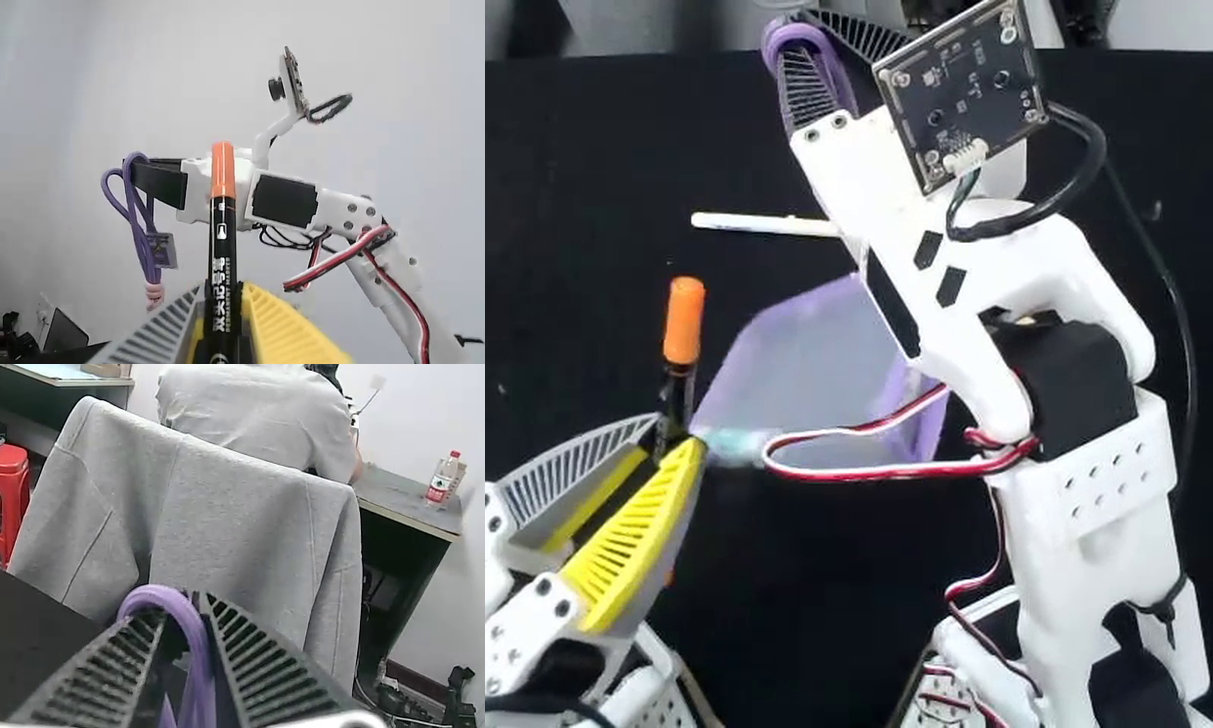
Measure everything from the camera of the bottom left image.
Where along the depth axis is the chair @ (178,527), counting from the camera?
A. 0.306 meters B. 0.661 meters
B
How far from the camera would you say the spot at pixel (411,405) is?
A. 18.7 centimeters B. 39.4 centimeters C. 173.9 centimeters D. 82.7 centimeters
C
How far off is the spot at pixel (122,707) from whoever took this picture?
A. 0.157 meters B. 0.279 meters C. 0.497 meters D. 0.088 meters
D
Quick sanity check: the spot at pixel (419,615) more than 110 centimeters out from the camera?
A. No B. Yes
B
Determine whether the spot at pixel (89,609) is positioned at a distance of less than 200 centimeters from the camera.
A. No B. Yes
B
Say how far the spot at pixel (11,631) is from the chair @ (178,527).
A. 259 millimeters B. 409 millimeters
A
